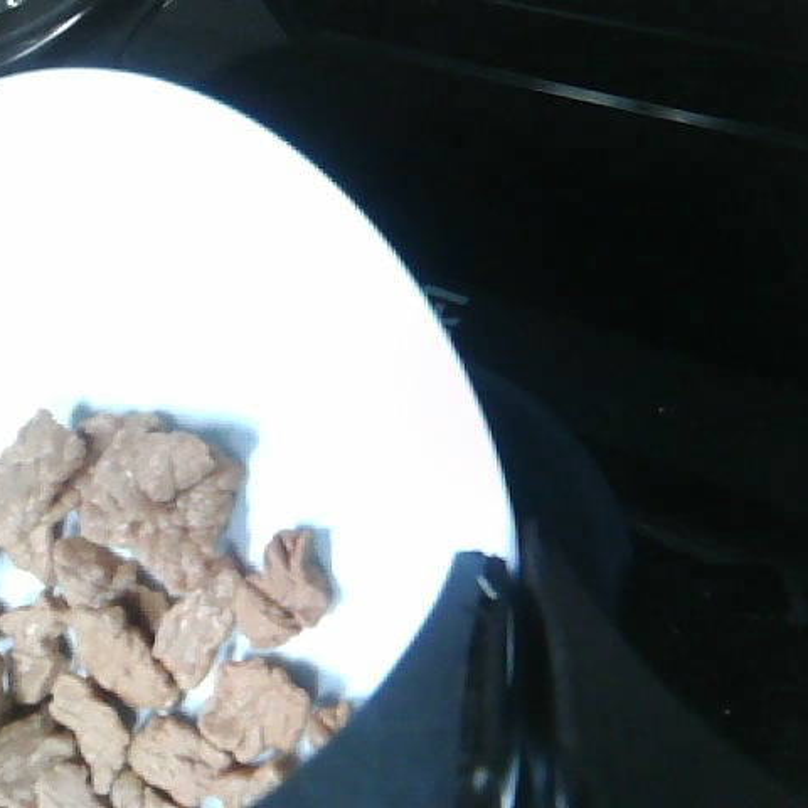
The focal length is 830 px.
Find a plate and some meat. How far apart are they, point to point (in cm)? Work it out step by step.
Plate: pixel (167, 261), depth ~ 14.9 cm
Meat: pixel (256, 711), depth ~ 14.8 cm
Difference across the image ~ 8.1 cm
Depth difference = 14.9 - 14.8 = 0.1 cm
Distance = sqrt(difference across the image**2 + depth difference**2) = sqrt(8.1**2 + 0.1**2) = 8.1 cm
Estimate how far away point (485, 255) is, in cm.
21.2
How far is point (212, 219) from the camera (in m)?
0.138
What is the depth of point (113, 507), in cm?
15.7
